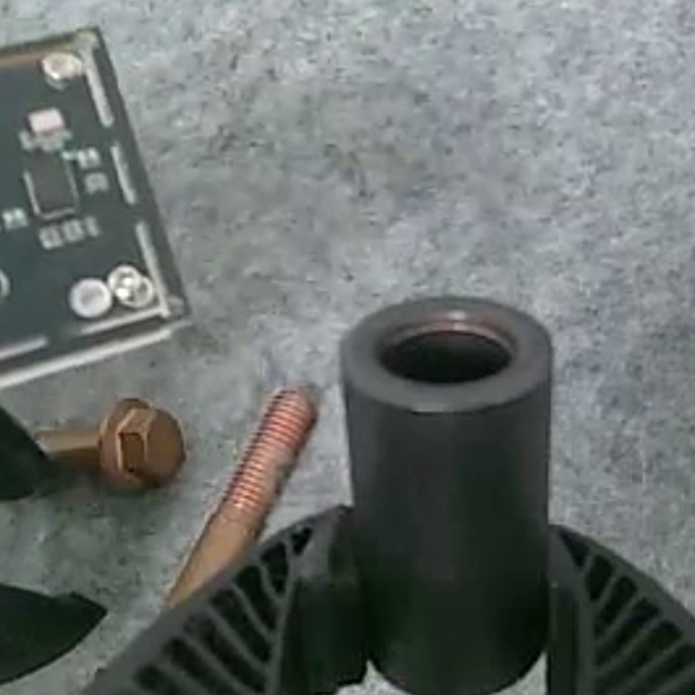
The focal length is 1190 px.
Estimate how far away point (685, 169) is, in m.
0.255
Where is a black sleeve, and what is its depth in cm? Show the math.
Position in the image: (447, 476)
Edge pixels: (352, 499), (549, 499)
Size in the image = 549 - 352 = 197 px
Actual size ~ 2.0 cm
Distance = focal length * actual size / size in the image = 1190 * 2.0 / 197 = 12.1 cm
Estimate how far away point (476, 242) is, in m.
0.260
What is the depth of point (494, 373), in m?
0.122
